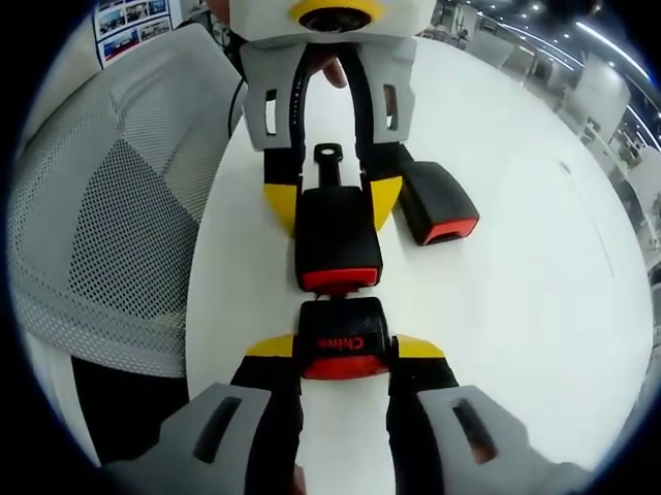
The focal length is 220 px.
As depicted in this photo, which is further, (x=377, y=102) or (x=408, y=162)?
(x=408, y=162)

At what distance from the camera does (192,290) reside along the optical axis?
0.471 ft

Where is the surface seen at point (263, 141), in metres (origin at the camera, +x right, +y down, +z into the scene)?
(-0.040, -0.059, 0.107)

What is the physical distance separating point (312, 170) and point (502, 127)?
0.385 m

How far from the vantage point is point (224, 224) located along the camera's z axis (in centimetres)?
17.3

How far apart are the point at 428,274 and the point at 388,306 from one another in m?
0.041

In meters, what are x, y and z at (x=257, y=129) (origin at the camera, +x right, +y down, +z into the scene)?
(-0.043, -0.065, 0.102)

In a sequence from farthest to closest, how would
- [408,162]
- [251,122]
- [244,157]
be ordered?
[244,157] > [408,162] > [251,122]

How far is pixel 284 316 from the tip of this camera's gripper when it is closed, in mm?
44

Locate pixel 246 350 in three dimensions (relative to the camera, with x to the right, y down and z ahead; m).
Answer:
(-0.060, 0.068, 0.126)

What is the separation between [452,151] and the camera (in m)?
0.230

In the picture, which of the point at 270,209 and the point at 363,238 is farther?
the point at 270,209

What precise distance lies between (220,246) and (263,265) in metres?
0.044

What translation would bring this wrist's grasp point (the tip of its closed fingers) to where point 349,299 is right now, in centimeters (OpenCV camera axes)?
(0.4, -3.1, 0.2)

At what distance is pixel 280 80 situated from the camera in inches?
3.42

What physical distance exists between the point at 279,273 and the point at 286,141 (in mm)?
90

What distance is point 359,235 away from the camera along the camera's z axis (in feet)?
0.439

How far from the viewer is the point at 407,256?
0.161 meters

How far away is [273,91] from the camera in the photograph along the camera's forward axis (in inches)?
3.62

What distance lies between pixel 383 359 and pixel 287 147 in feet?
0.413

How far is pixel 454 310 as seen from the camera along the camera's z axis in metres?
0.140

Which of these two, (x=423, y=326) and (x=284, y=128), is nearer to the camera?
(x=284, y=128)

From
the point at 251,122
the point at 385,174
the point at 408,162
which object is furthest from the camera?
the point at 408,162

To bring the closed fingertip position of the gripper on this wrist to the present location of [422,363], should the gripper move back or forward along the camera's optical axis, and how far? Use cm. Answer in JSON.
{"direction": "back", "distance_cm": 4.8}

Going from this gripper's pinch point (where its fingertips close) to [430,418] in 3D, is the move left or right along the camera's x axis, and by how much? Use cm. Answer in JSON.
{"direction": "right", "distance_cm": 2.2}

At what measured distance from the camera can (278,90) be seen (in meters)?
0.091

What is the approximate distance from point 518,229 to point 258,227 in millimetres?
264
